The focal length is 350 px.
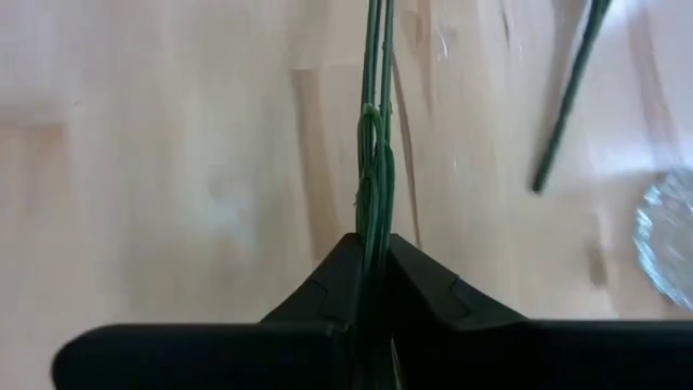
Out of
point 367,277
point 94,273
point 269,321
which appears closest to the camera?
point 269,321

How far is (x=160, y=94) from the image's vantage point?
13.8cm

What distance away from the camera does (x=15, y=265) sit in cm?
12.9

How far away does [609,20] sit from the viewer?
6.55 inches

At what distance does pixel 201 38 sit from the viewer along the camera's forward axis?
14.1 centimetres

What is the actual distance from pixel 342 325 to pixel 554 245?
13.8 centimetres

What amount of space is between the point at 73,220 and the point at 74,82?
5.3cm

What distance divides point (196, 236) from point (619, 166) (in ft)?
0.624

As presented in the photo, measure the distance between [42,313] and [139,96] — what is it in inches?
3.47

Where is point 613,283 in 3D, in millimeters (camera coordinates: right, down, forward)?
(123, 42, 159)

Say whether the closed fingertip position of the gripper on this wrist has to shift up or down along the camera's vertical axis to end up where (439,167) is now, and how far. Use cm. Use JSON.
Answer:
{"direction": "up", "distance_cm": 2.9}

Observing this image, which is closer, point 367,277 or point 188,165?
point 367,277

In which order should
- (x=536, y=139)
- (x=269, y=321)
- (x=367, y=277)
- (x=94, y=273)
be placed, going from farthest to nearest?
(x=536, y=139) → (x=94, y=273) → (x=367, y=277) → (x=269, y=321)

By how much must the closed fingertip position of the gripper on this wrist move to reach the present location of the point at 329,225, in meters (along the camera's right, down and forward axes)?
(-0.017, -0.004, 0.035)

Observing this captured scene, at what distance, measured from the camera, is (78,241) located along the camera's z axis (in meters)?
0.132

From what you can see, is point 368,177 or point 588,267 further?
point 588,267

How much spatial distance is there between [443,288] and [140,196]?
11.9 cm

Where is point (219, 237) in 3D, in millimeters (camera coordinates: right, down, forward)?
(-49, 18, 138)

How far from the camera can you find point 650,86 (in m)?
0.167

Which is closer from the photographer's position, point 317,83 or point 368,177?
point 368,177

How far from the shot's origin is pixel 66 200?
132mm

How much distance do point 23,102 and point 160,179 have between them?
5.8 centimetres

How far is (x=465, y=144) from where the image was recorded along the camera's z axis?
153 millimetres

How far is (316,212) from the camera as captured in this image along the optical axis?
144 mm

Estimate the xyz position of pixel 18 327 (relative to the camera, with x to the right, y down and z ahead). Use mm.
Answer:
(-119, 50, 128)

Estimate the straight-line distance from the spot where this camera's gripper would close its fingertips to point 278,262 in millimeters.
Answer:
50

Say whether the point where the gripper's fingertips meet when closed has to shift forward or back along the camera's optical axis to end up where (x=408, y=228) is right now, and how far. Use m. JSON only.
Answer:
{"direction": "forward", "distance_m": 0.039}
